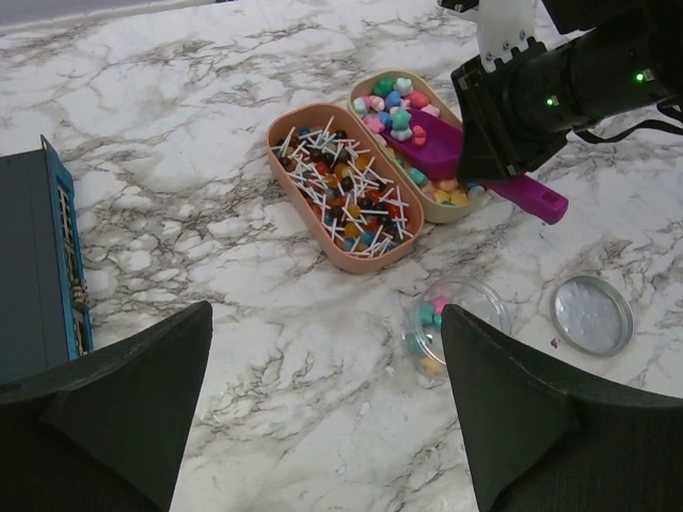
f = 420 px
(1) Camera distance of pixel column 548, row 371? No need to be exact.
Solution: 0.09 m.
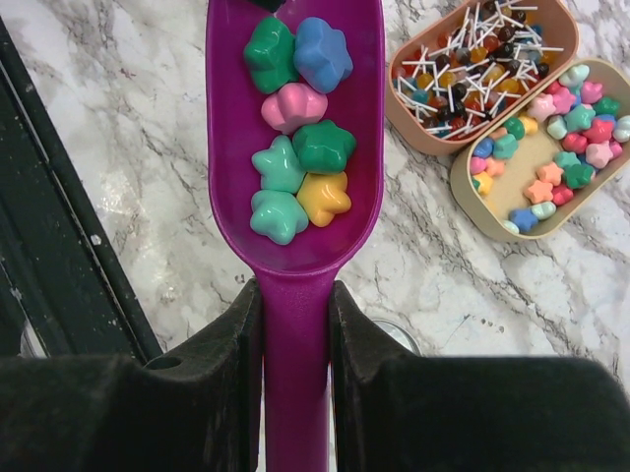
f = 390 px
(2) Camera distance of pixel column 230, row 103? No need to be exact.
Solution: 0.14 m.
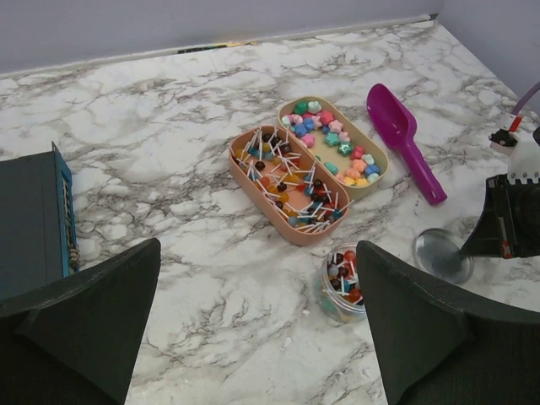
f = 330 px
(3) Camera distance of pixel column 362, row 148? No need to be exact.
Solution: 0.53 m.
